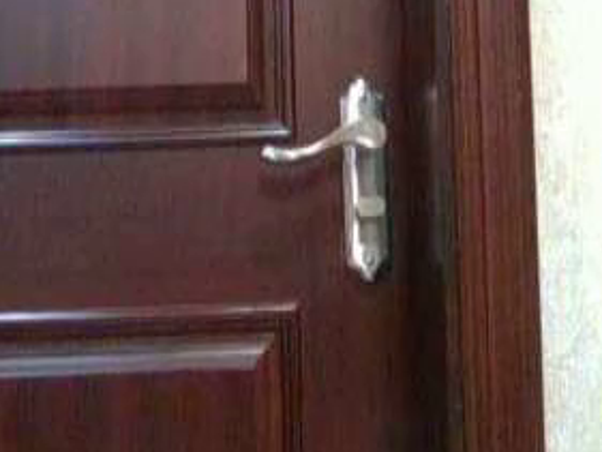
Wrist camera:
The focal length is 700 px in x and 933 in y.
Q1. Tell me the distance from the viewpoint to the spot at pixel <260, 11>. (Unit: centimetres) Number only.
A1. 71.2

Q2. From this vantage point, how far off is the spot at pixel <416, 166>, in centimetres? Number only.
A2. 68.9

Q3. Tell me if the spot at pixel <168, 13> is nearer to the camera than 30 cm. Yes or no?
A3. No.

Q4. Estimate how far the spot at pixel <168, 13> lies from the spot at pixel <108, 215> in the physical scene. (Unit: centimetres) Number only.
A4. 16.4

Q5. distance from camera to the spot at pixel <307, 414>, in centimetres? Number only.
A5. 69.1

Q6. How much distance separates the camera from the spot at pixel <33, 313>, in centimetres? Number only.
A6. 66.3

